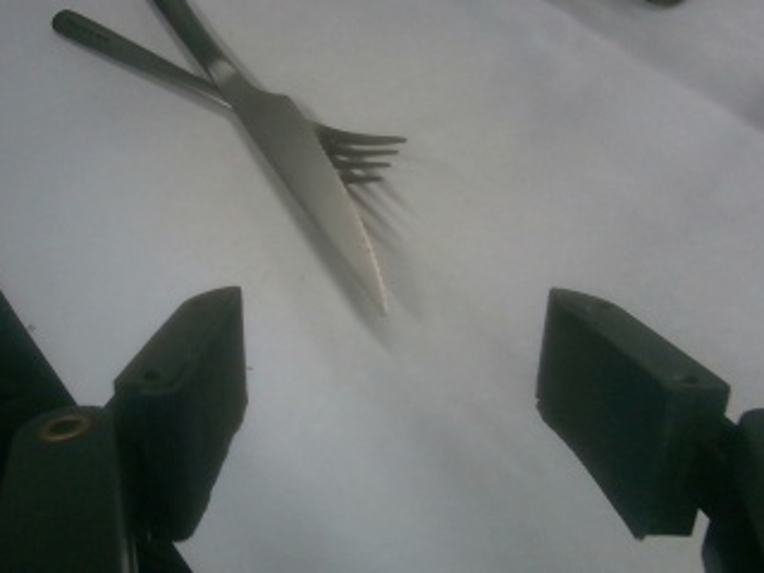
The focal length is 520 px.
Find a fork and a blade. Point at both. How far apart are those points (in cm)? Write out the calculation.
Fork: at (352, 149), depth ≈ 20.3 cm
Blade: at (280, 132), depth ≈ 19.6 cm
Offset across the image ≈ 2.7 cm
Depth offset = 20.3 - 19.6 = 0.7 cm
Distance = √(offset across the image² + depth offset²) = √(2.7² + 0.7²) = 2.8 cm
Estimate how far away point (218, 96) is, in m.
0.216
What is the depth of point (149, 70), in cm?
22.7
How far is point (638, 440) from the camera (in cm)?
7.0
